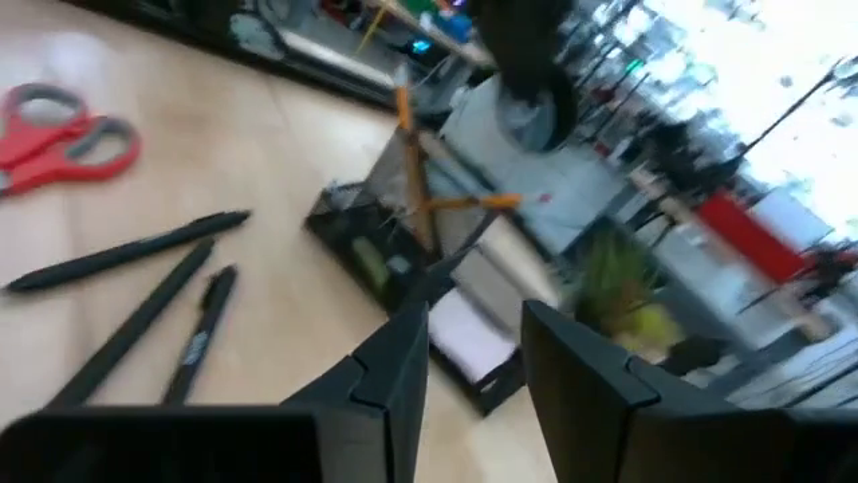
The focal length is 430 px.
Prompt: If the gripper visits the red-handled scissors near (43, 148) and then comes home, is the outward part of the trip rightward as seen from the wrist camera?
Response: no

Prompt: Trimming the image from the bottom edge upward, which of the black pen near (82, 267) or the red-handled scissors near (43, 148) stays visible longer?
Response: the red-handled scissors

